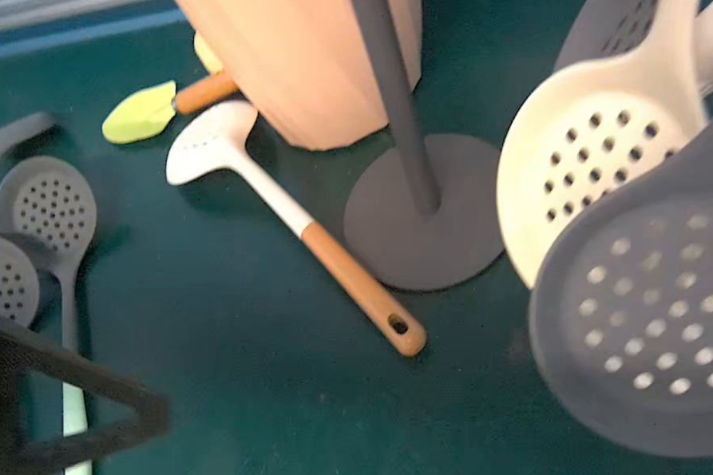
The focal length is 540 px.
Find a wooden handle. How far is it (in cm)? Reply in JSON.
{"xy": [397, 323], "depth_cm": 37.6}
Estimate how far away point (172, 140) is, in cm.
56.5
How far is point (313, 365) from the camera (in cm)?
39.6
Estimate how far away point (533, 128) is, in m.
0.24
